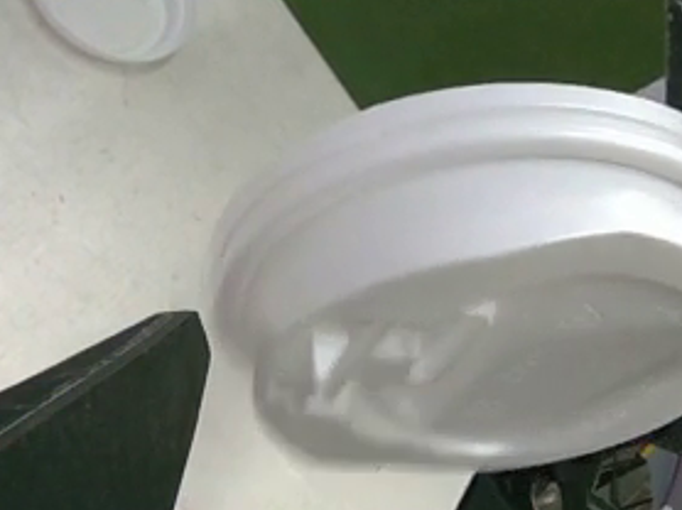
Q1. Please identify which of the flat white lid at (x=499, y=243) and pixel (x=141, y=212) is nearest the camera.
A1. The flat white lid at (x=499, y=243).

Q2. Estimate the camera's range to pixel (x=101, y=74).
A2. 50.9 cm.

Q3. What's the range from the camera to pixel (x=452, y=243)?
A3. 12.0 cm.

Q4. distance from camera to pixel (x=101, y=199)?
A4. 48.2 cm.

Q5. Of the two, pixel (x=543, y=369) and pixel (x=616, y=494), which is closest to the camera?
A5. Pixel (x=543, y=369).

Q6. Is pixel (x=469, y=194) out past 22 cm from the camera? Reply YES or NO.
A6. NO.

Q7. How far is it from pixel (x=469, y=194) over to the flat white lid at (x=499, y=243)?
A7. 0.8 cm.

